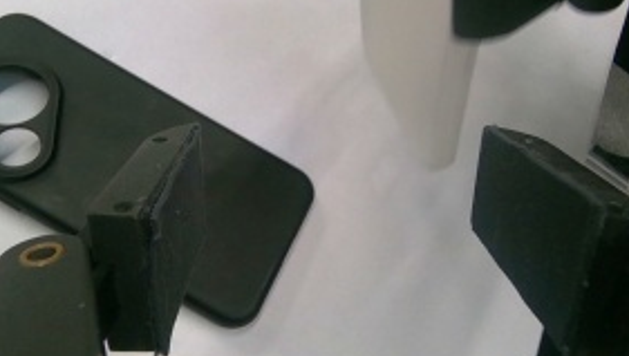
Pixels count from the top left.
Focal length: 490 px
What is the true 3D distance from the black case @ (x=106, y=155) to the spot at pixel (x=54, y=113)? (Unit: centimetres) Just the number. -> 3
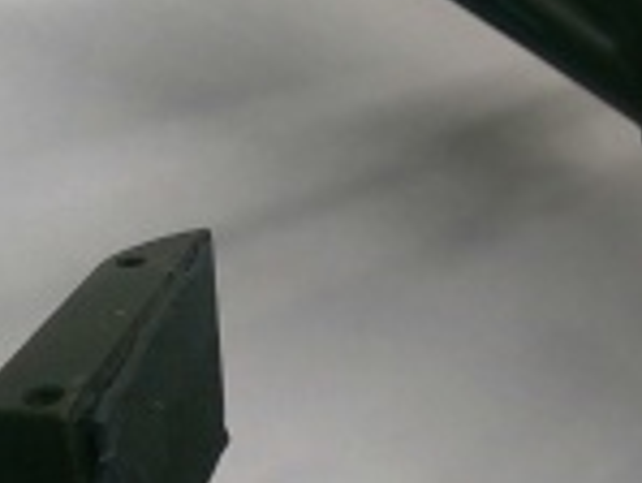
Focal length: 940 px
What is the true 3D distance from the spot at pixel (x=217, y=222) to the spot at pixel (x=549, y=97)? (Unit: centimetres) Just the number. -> 13
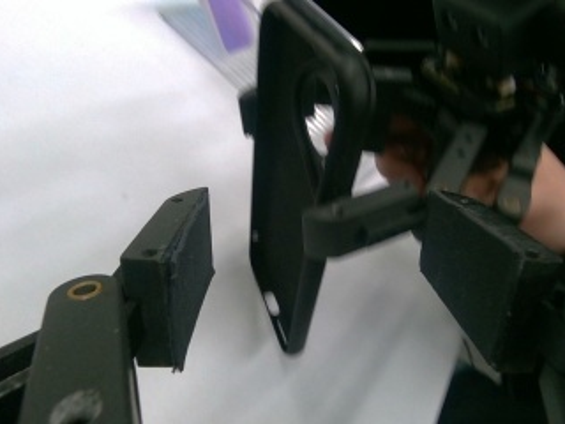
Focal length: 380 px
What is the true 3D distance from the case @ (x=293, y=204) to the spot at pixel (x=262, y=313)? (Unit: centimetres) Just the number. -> 9
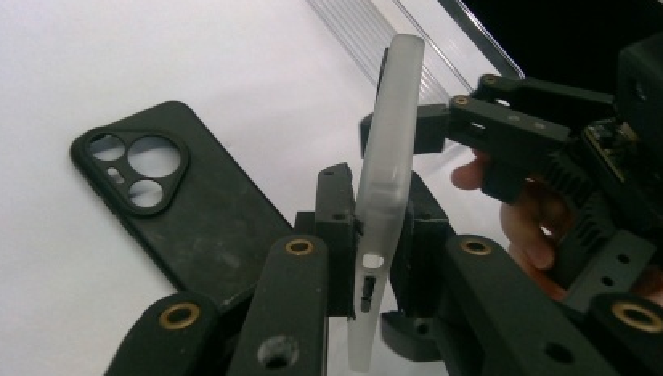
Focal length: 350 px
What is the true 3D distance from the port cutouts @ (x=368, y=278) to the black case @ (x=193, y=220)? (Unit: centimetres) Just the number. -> 14
